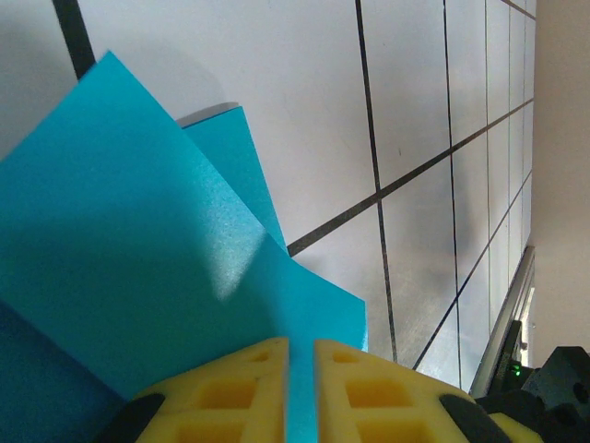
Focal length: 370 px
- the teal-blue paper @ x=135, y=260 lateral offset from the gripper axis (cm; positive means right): -3.0
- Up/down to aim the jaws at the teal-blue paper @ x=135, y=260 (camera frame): up
